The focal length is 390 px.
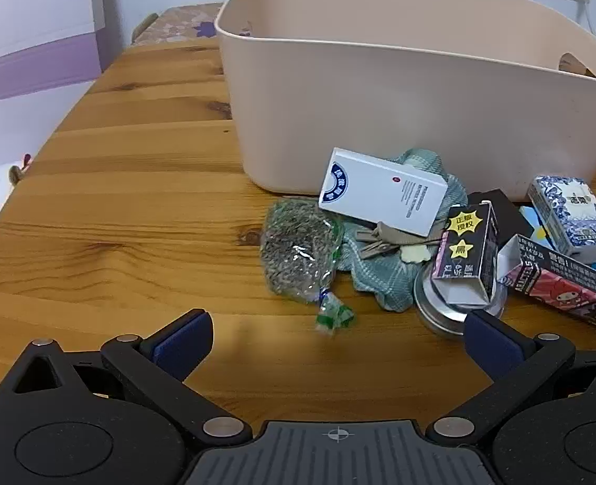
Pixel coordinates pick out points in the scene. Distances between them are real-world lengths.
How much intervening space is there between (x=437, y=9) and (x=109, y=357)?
38.6 cm

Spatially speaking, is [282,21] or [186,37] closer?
[282,21]

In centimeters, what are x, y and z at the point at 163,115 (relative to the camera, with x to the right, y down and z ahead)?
(-13.4, -12.1, 35.2)

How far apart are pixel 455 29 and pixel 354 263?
0.286 metres

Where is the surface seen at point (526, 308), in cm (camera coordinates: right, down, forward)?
(13.7, 4.2, 20.6)

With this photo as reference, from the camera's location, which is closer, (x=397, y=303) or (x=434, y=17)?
(x=397, y=303)

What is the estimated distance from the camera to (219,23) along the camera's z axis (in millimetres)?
196

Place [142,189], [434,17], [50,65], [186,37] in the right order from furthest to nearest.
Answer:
[50,65], [186,37], [434,17], [142,189]

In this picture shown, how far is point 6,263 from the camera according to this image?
23.7 centimetres

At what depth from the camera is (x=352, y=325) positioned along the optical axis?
207 mm

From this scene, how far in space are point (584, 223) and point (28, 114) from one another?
899 mm

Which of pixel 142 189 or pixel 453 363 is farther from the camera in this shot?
pixel 142 189

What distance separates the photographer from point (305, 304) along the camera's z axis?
0.216 metres

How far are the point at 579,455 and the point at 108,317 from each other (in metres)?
0.230

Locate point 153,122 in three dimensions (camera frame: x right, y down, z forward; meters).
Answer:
(-0.141, -0.112, 0.345)

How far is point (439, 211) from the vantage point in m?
0.207

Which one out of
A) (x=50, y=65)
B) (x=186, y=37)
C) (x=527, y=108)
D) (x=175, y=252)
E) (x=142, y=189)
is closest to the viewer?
(x=527, y=108)

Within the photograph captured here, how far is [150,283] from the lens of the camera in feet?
0.747

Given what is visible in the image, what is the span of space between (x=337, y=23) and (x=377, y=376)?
12.45 inches

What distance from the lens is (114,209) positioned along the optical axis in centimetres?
27.0

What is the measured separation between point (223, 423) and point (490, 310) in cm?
16.4

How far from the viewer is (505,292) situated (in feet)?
0.628

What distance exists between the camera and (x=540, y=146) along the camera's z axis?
0.204m
